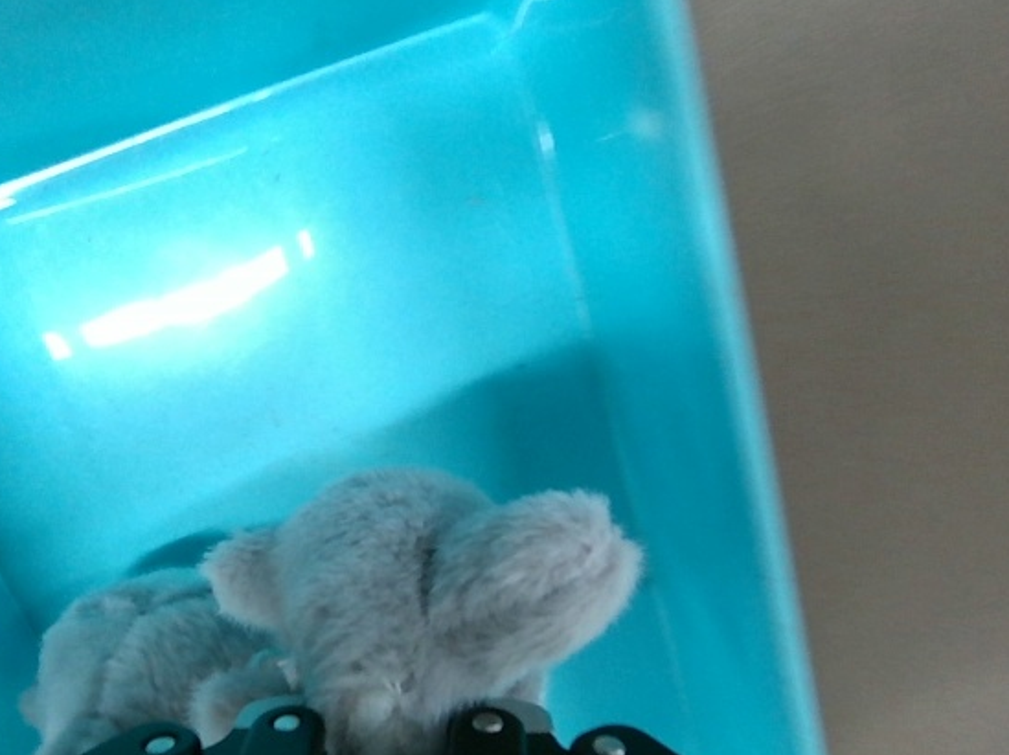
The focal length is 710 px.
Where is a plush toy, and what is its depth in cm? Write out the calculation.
Location: (419, 601)
Opposite edges: (307, 702), (638, 557)
Apparent size = sqrt((638 - 307)^2 + (702 - 557)^2) = 361 px
Physical size ≈ 6.6 cm
Depth = focal length * physical size / apparent size = 710 * 6.6 / 361 = 13.0 cm
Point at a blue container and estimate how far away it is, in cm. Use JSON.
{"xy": [212, 245], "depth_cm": 21.7}
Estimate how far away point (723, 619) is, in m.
0.194
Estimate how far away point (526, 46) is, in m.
0.197
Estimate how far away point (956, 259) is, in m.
0.223
